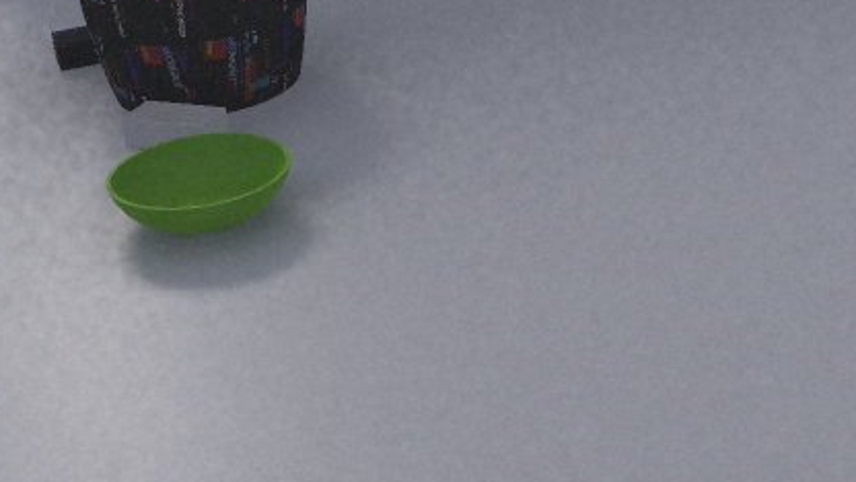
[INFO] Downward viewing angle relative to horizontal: 26°
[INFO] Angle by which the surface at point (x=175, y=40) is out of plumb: 7°
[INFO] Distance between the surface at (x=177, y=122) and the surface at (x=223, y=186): 8 cm
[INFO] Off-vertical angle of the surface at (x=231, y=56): 10°
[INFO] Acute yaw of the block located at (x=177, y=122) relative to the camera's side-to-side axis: 25°
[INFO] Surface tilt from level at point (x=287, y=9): 83°
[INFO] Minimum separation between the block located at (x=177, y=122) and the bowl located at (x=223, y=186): 4 cm
